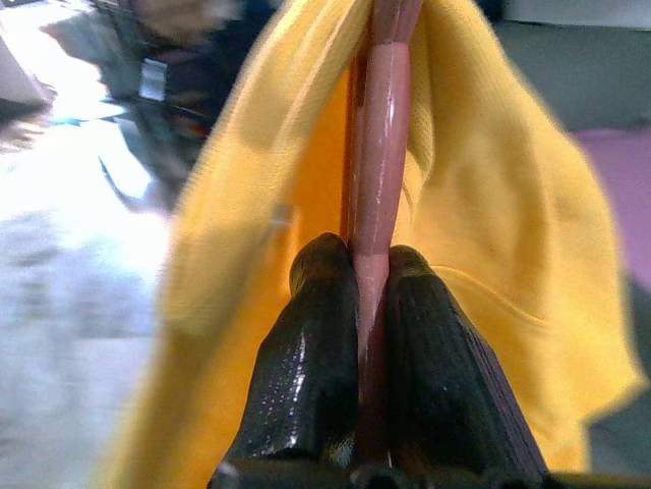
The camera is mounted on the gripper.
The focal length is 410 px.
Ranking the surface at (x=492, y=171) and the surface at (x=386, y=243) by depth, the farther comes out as the surface at (x=492, y=171).
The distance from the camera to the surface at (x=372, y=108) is 8.0 centimeters.
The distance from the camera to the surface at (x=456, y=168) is 11.2 centimeters.
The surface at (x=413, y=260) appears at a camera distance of 8.3 centimeters.
